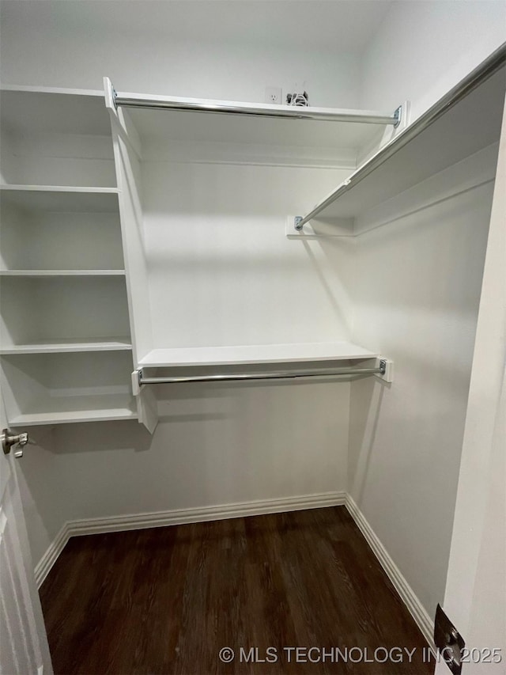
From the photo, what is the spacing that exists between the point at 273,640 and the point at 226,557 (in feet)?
1.47

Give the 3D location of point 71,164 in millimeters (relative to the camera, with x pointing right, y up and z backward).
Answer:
(-932, 885, -1379)

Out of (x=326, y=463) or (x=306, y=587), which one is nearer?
(x=306, y=587)

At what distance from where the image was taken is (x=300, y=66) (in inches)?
56.9

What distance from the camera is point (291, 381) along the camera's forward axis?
5.77ft

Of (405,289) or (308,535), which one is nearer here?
(405,289)

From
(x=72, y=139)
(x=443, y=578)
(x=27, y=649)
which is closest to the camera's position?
(x=27, y=649)

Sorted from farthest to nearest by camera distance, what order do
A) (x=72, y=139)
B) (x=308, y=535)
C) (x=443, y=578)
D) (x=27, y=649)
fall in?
(x=308, y=535)
(x=72, y=139)
(x=443, y=578)
(x=27, y=649)

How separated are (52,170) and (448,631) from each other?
2101mm

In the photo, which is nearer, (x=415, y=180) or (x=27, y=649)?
(x=27, y=649)

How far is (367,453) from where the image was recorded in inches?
64.6

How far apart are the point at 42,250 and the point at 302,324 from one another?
149cm

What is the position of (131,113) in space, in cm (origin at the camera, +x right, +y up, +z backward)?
(-54, 100, -120)

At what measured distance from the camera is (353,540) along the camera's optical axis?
1653 mm

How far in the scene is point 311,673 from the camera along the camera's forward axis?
3.56 ft

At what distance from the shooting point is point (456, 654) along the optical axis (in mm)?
407

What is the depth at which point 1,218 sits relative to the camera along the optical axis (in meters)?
1.21

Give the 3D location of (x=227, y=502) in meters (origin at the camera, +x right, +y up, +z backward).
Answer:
(-0.18, -1.12, -1.83)

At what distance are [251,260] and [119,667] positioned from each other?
196cm

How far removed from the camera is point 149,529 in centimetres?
176

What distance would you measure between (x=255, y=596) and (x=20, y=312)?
1840 mm

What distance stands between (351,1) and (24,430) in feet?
8.49

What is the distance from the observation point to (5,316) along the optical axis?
124 cm
